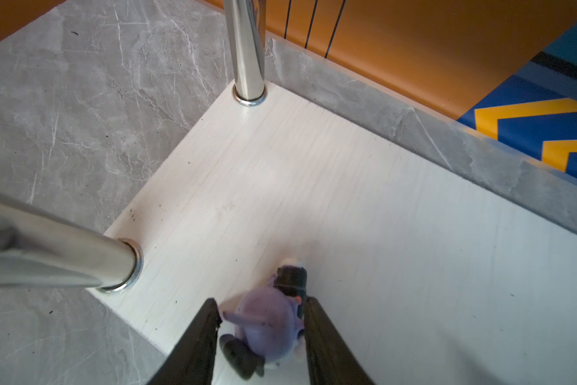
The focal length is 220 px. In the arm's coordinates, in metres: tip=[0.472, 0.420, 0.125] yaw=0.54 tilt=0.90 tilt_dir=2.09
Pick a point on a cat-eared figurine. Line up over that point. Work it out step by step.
Cat-eared figurine: pixel (270, 322)
Going straight down, the gripper lands at: (257, 307)
Offset right in the image ~ 0.006 m
Offset up in the image ~ -0.006 m
Image right, in the arm's axes = (cos(yaw), sin(yaw)) = (cos(0.54), sin(0.54)) = (0.858, 0.514)
Image up, in the arm's axes = (-sin(yaw), cos(yaw)) = (-0.514, 0.858)
Move = offset right * image right + offset up * image up = 0.006 * (0.858, 0.514) + (-0.006) * (-0.514, 0.858) = (0.008, -0.002) m
New position = tip + move = (0.472, 0.420) + (0.008, -0.002) = (0.480, 0.418) m
Distance to move = sqrt(0.008**2 + (-0.002)**2) = 0.008 m
Lined up before moving (within 0.02 m)? 0.008 < 0.02, so yes
